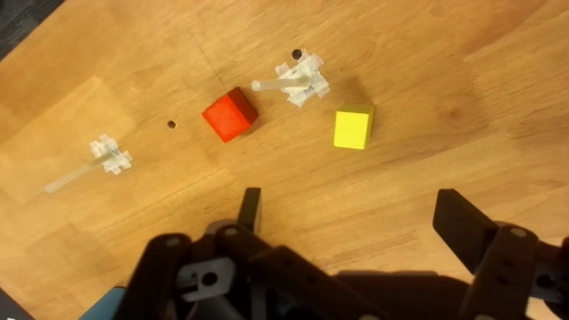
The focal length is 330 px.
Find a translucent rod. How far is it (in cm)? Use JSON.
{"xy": [80, 171], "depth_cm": 34.7}
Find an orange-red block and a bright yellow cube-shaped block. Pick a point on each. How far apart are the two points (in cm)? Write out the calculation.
Orange-red block: pixel (230, 114), depth ~ 30.9 cm
Bright yellow cube-shaped block: pixel (354, 114), depth ~ 28.4 cm
Gap in the image plane ~ 11.3 cm
Depth gap = 30.9 - 28.4 = 2.5 cm
Distance = sqrt(gap in the image plane**2 + depth gap**2) = sqrt(11.3**2 + 2.5**2) = 11.6 cm
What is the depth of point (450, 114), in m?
0.295
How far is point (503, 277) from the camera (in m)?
0.086
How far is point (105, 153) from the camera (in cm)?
39.8
